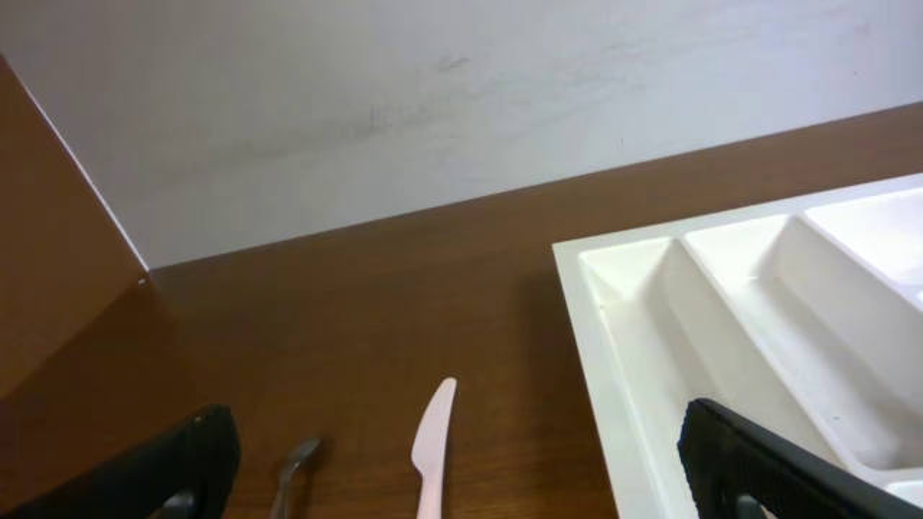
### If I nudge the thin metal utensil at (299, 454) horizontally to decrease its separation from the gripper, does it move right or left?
right

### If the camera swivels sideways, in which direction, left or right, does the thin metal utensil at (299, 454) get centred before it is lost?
left

